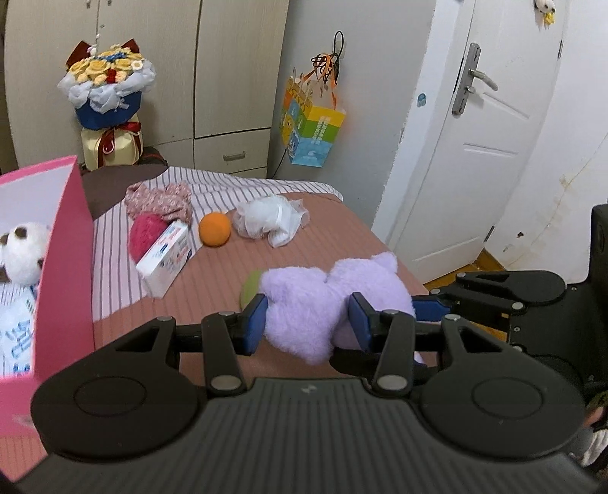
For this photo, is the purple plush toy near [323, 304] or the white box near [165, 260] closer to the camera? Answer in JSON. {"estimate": "purple plush toy"}
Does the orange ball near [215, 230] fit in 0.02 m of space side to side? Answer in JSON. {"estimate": false}
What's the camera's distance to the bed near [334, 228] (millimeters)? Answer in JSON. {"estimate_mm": 418}
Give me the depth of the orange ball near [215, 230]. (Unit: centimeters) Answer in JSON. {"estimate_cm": 32.4}
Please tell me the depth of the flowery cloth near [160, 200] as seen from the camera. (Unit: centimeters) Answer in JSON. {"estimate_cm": 29.5}
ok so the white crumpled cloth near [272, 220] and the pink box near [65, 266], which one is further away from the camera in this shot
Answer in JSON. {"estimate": "white crumpled cloth"}
